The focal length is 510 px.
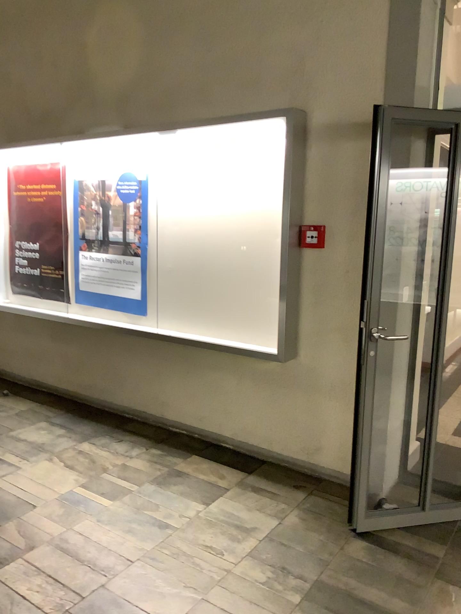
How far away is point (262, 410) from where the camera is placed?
3408 millimetres

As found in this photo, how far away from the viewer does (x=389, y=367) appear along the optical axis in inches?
115

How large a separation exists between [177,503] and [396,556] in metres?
1.17

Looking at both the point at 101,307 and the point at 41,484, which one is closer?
the point at 41,484

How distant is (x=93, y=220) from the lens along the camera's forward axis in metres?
4.07

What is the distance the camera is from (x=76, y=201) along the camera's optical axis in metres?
4.15

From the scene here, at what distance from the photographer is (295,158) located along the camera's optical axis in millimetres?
3018

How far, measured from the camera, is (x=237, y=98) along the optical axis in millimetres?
3256

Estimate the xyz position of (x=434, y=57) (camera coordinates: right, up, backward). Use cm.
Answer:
(123, 146, -306)

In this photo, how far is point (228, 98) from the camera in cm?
329

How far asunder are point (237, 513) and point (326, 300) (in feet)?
4.31

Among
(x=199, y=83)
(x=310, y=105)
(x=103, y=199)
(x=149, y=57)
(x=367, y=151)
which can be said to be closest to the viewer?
(x=367, y=151)

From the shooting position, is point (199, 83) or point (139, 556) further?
point (199, 83)

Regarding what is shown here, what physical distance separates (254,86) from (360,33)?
2.28 ft

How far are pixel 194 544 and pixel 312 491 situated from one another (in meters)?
0.83

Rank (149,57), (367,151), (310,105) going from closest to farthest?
(367,151) → (310,105) → (149,57)

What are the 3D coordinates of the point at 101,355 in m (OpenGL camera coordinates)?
(-1.08, -0.46, -4.26)

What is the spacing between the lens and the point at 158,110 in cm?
363

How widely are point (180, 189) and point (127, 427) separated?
6.11 feet

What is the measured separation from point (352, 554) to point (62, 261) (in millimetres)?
3182

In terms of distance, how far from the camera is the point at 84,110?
13.3ft

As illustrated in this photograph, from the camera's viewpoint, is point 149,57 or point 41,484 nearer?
point 41,484

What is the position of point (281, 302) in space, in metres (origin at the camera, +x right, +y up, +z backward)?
(0.32, -0.01, -3.16)
